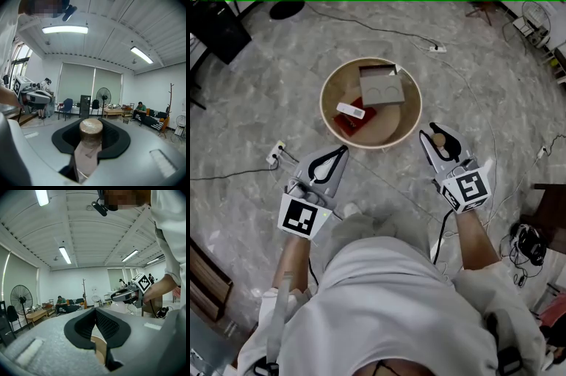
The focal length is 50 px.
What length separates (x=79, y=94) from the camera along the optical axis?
277.0 cm

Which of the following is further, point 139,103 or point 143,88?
point 143,88

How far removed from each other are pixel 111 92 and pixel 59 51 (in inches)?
139.23

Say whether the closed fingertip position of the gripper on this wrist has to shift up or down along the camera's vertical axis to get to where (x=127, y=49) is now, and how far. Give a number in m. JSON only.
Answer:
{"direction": "up", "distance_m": 1.694}

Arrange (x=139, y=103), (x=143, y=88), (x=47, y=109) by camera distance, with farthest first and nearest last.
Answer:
(x=143, y=88), (x=139, y=103), (x=47, y=109)

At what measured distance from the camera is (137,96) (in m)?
2.956

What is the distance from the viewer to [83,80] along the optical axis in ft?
9.178

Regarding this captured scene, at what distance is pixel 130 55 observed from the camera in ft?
6.067

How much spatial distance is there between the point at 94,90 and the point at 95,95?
11.64 inches

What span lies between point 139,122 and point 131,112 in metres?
1.093

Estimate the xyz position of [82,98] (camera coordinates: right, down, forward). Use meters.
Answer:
(-0.405, 0.228, 2.048)

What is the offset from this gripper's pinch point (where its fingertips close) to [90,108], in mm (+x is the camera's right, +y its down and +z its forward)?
(-111, 741, 2642)

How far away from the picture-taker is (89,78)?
285.0 cm

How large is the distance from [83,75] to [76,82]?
1.732 ft

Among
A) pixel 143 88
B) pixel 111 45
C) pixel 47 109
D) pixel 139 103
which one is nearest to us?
pixel 111 45

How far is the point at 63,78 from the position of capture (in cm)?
258.0

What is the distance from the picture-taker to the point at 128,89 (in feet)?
10.318

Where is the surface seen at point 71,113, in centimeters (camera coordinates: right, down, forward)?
(-105.2, 100.8, 249.5)

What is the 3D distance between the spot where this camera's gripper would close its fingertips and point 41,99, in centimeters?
19.4

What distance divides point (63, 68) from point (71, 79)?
0.804 metres

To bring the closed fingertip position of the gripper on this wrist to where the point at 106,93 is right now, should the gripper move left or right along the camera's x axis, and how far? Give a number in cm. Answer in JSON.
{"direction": "right", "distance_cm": 54.1}

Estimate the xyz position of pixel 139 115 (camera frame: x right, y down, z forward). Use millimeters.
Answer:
(2268, 1127, 2123)

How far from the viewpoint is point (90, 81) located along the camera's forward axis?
113.02 inches

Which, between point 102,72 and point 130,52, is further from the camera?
point 102,72

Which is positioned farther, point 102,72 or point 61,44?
point 102,72

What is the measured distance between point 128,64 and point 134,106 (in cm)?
264.5

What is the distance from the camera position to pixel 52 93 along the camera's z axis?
2243 mm
